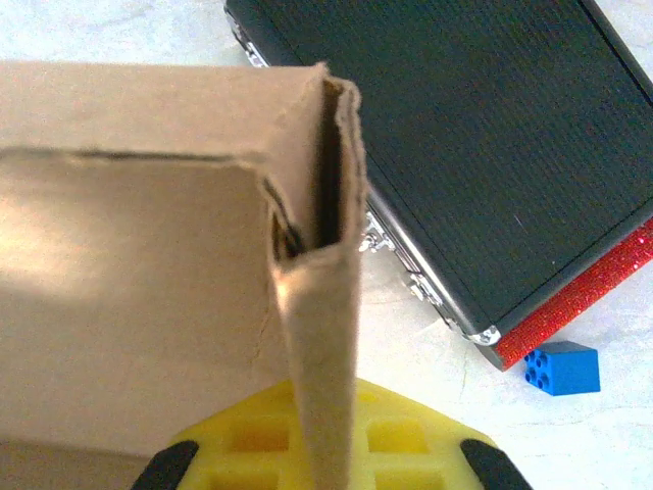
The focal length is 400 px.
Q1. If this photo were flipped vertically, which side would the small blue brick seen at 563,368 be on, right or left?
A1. right

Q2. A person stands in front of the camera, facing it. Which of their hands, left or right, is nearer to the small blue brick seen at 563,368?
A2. left

